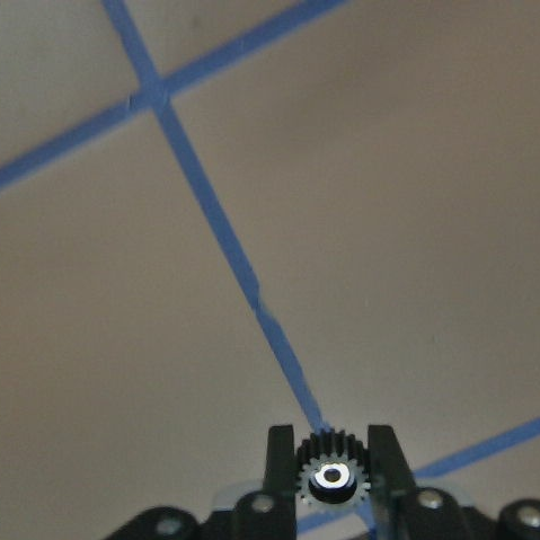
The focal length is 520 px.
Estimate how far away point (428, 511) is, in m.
0.11
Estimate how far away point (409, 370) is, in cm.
27.8
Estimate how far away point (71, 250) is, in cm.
27.4
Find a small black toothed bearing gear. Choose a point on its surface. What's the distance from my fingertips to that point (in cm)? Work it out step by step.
Where the fingertips would meet: at (331, 462), depth ≈ 16.0 cm
Small black toothed bearing gear: at (333, 484), depth ≈ 15.0 cm
Ahead = object depth − fingertip depth = 15.0 − 16.0 = -1.0 cm
Right of the fingertips ≈ 0.0 cm
Down from the fingertips ≈ 0.3 cm
Straight-line distance = √(ahead² + right² + down²) = √((-1.0)² + 0.0² + 0.3²) = 1.0 cm
